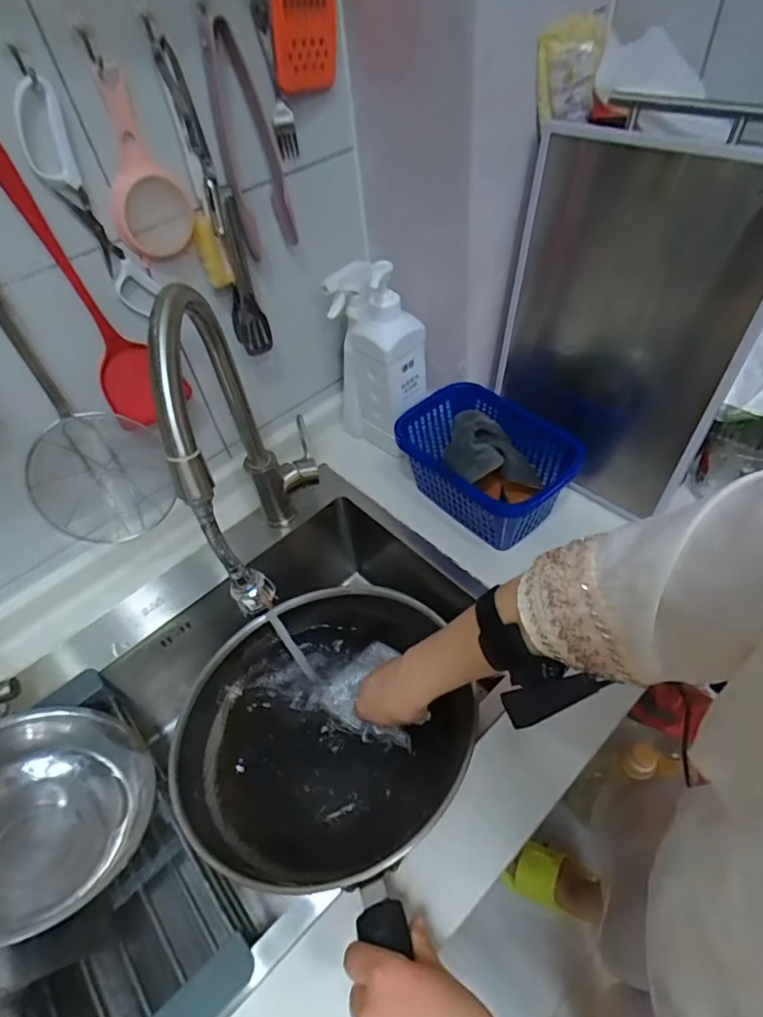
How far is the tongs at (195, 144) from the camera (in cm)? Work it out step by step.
Endpoints: (148, 14), (250, 355)
True size ≈ 38.2 cm
Size in the image = √((250 − 148)² + (355 − 14)²) = 356 px
Focal length ≈ 520 px
Distance from the camera = focal length × true size ÷ size in the image = 520 × 38.2 ÷ 356 = 55.8 cm
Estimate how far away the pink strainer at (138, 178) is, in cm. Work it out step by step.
Endpoints: (97, 68), (191, 241)
True size ≈ 18.8 cm
Size in the image = √((191 − 97)² + (241 − 68)²) = 197 px
Distance from the camera = focal length × true size ÷ size in the image = 520 × 18.8 ÷ 197 = 49.6 cm
